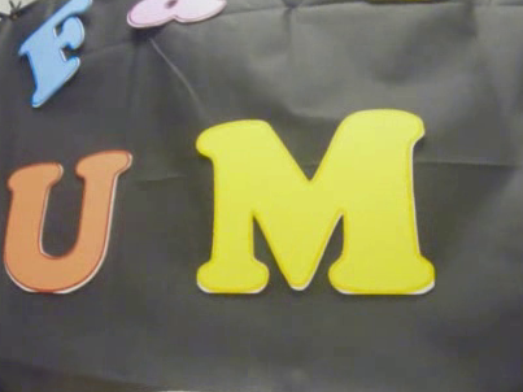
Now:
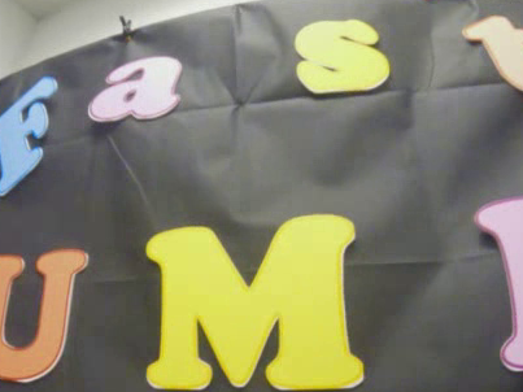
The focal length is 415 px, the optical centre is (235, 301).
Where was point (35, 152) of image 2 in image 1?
[72, 62]
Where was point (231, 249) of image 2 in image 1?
[289, 143]
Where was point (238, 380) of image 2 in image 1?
[297, 283]
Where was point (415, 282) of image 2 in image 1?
[489, 184]
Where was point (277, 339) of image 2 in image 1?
[341, 237]
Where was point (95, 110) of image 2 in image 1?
[134, 18]
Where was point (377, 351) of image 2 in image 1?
[448, 254]
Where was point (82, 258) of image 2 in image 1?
[125, 159]
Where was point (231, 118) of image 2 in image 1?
[283, 19]
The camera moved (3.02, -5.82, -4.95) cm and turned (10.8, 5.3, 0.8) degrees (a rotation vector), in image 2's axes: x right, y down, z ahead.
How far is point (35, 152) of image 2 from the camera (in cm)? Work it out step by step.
Same point in image 1: (72, 62)
Lens distortion: too large to triangulate
Depth by eye: about 86.1 cm
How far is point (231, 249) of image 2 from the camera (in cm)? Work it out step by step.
Same point in image 1: (289, 143)
Lens distortion: too large to triangulate
Depth by eye: about 67.7 cm
